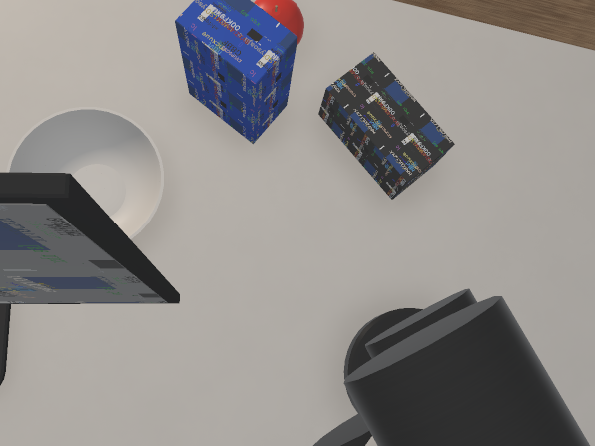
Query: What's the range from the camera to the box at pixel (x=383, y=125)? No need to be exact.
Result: 27 inches
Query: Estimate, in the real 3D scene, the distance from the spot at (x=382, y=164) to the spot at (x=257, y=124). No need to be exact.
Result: 6 inches
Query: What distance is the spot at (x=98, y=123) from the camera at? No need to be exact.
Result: 28 inches
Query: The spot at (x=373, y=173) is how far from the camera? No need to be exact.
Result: 29 inches
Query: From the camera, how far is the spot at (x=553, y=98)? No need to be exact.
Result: 31 inches
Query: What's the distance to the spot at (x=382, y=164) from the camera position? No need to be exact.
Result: 28 inches
